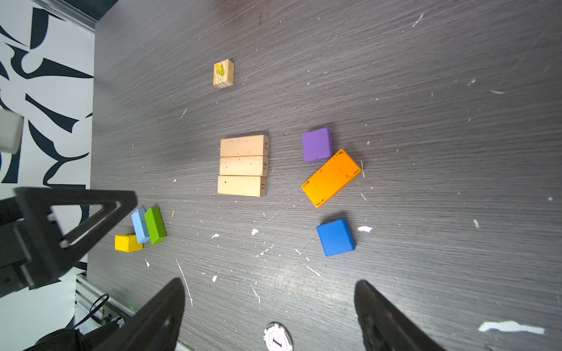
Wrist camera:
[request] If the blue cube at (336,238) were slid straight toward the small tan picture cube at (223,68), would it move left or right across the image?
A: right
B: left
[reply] B: left
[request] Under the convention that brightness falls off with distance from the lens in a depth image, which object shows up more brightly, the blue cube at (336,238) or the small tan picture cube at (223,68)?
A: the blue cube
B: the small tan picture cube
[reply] A: the blue cube
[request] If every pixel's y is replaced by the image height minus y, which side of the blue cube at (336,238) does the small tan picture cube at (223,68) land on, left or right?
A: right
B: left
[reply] B: left
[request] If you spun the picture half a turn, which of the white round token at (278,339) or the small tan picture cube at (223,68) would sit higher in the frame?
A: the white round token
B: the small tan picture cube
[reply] A: the white round token
